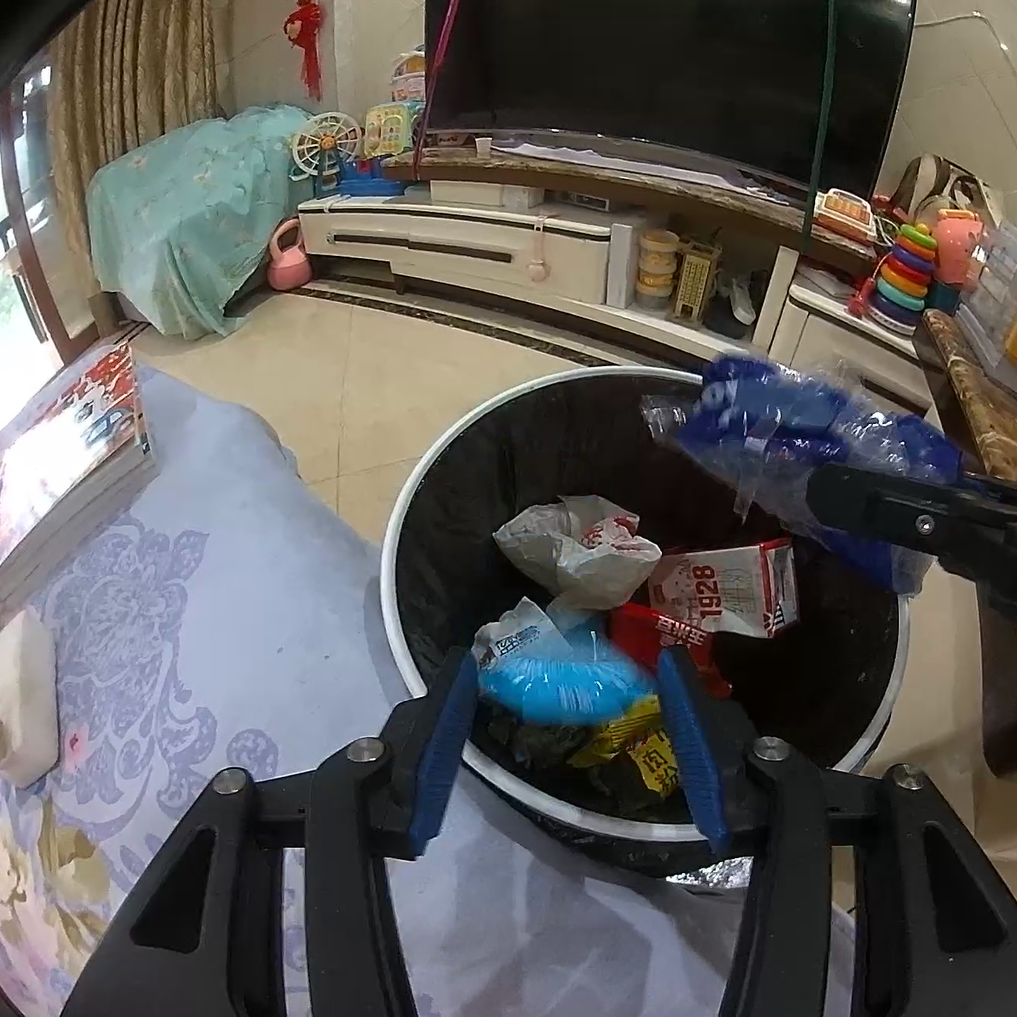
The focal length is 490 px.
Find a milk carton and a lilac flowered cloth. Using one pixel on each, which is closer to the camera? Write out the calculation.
Milk carton: at (725, 587), depth ≈ 22.7 cm
Lilac flowered cloth: at (170, 587), depth ≈ 16.3 cm
Compare the depths: 16.3 < 22.7
Closer to the camera: lilac flowered cloth
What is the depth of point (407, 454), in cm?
89.6
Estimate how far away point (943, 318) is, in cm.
54.4
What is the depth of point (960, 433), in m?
0.411
